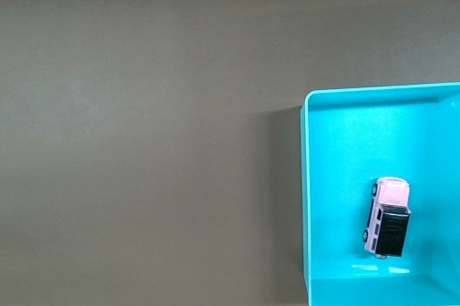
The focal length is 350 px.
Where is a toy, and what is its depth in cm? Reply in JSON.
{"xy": [384, 235], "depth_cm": 54.9}
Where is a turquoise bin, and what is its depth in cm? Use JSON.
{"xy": [419, 133], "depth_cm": 55.6}
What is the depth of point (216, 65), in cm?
55.4
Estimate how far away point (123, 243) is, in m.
0.61
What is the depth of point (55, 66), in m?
0.56
